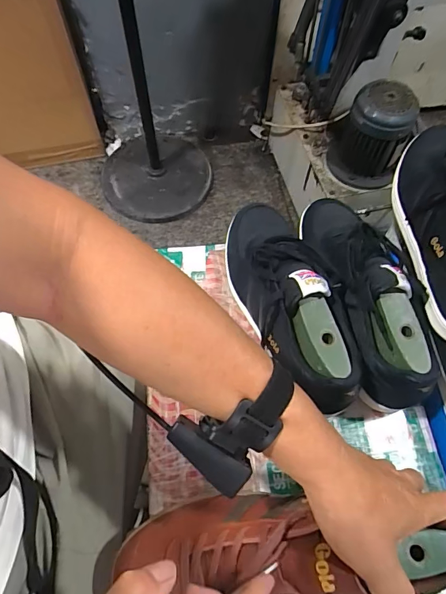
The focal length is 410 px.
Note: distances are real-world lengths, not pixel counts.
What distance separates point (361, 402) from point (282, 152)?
4.062 feet

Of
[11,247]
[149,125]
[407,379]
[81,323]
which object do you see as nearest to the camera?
[11,247]

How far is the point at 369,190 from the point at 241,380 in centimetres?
105.2

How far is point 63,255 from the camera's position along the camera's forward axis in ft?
0.801

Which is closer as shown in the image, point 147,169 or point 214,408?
point 214,408

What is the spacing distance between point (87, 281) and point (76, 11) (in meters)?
1.250

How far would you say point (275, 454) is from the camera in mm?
295

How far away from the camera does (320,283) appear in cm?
41.2

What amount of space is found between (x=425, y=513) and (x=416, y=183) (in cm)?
34.7

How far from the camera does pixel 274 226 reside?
0.520m

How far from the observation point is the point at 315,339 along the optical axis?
1.323ft

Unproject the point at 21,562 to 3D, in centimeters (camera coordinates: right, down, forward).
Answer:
(-18.6, 24.4, 37.5)

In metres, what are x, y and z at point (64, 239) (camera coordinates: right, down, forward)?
(-0.094, -0.034, 0.242)

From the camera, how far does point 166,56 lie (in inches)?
52.54

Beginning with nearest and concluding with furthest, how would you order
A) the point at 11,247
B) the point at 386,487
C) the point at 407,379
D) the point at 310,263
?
the point at 11,247
the point at 386,487
the point at 407,379
the point at 310,263

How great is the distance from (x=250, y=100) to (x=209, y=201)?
0.413m

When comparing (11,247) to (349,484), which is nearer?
(11,247)

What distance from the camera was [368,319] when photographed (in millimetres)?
427

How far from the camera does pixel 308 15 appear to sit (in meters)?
1.094

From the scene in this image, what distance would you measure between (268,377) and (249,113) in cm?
146.2

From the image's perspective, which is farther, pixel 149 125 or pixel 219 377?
pixel 149 125

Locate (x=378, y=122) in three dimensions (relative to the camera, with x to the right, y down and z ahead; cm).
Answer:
(38.9, -43.7, 101.8)

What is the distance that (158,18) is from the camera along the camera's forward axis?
1226 mm
